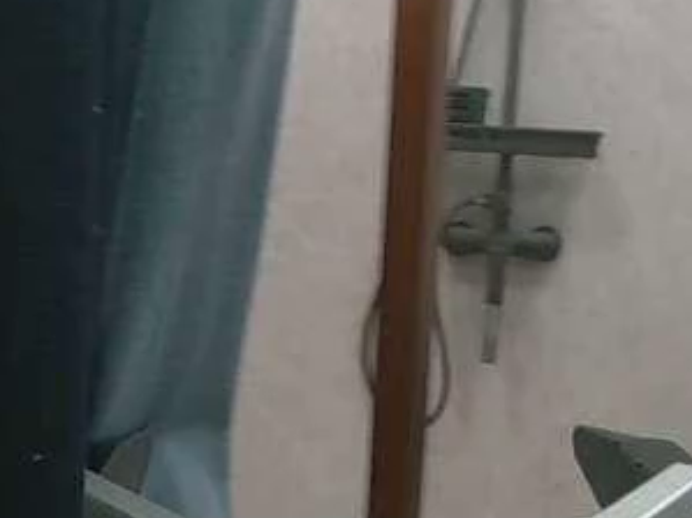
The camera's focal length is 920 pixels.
In three-dimensional space, how far apart are the surface at (320,341) and the surface at (348,299) (m)? -> Around 0.09 metres.
The surface at (348,299) closer than 3 metres to the lens? Answer yes or no. -> Yes.
Camera-to-surface at (519,417) range (m)? -> Around 1.54 metres.
